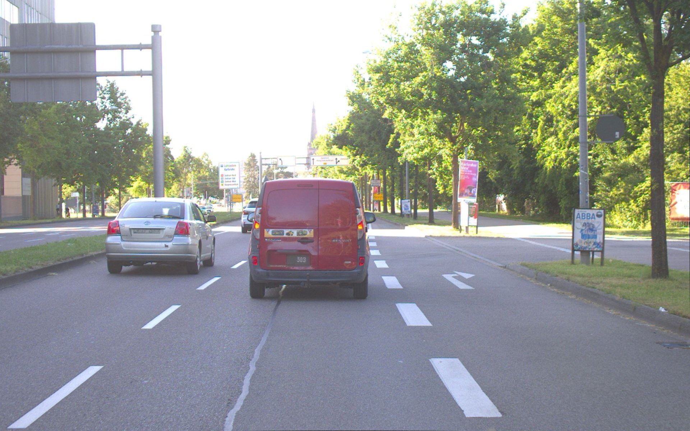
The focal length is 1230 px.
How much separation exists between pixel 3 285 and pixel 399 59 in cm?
3116

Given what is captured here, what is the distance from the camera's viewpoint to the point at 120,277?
2270cm

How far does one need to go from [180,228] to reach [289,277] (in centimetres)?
563

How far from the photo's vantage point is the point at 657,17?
70.5 ft

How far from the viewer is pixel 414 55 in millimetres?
48128

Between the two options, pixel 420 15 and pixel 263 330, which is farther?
pixel 420 15

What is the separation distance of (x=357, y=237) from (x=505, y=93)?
3135cm

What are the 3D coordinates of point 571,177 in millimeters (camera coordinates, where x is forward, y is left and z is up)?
(60751, -11283, 1626)

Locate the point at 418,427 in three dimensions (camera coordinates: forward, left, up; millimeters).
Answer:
(8204, -503, -1436)

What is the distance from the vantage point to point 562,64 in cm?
6447

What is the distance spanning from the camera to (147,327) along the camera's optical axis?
14249 millimetres

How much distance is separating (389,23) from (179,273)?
26365mm

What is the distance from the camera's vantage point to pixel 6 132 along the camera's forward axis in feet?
251

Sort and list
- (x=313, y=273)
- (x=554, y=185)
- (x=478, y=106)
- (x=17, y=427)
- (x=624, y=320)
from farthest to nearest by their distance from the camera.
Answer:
(x=554, y=185) > (x=478, y=106) > (x=313, y=273) > (x=624, y=320) > (x=17, y=427)

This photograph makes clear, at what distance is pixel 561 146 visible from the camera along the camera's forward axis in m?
61.8

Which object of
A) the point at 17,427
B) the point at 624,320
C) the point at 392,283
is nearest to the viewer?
the point at 17,427

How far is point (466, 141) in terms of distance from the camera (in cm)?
5042

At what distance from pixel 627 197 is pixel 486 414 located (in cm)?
4392

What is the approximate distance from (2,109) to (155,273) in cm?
5638

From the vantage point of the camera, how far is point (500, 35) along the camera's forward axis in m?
48.6

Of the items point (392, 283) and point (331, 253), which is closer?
point (331, 253)

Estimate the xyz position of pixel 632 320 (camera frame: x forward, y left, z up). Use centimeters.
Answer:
(1567, -369, -139)

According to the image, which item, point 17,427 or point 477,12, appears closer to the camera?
point 17,427
